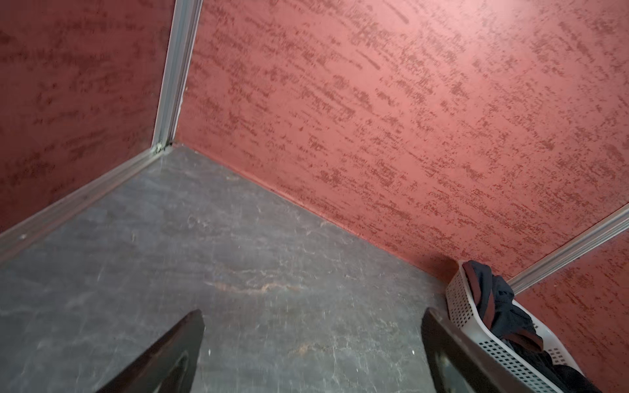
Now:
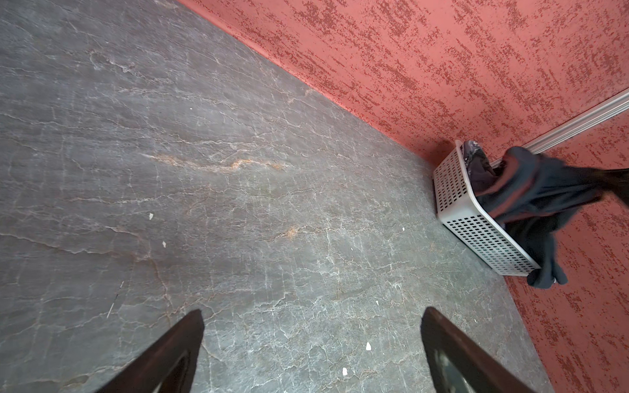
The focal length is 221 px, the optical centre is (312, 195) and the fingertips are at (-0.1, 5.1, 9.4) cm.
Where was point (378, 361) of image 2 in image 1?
out of view
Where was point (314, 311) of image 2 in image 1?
out of view
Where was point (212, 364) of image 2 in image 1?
out of view
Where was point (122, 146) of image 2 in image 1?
[195, 277]
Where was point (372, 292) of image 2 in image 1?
out of view
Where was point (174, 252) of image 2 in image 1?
[214, 360]
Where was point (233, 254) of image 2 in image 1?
[255, 366]
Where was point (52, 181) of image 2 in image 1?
[156, 302]
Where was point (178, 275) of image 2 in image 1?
[215, 380]
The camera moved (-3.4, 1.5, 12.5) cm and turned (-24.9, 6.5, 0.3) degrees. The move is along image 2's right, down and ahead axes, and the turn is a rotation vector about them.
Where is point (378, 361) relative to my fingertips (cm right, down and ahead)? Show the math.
In image 1: out of view, so can't triangulate
Depth ≈ 28.4 cm
Right of the camera ≈ 8.5 cm
Down from the camera ≈ 20.1 cm
From the fingertips = (right, down, depth) − fingertips = (8.5, 20.1, 28.4) − (-0.1, 5.1, 9.4) = (8.6, 15.0, 19.0) cm
Between the fingers? no
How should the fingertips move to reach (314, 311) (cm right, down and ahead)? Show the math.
In image 1: out of view, so can't triangulate
Depth ≈ 26.5 cm
Right of the camera ≈ 0.3 cm
Down from the camera ≈ 13.0 cm
From the fingertips = (right, down, depth) − fingertips = (0.3, 13.0, 26.5) − (-0.1, 5.1, 9.4) = (0.4, 7.9, 17.1) cm
Between the fingers? no
